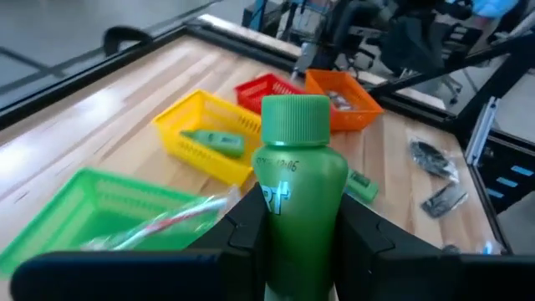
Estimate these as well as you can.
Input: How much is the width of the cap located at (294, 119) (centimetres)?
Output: About 2.0 cm, judging by the image.
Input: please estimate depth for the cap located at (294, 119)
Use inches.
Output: Its depth is about 3.0 in.
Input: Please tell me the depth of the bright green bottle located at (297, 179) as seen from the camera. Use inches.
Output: Roughly 3.0 in from the viewpoint.
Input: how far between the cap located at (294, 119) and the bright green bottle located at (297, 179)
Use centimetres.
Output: Best guess: 1.7 cm.
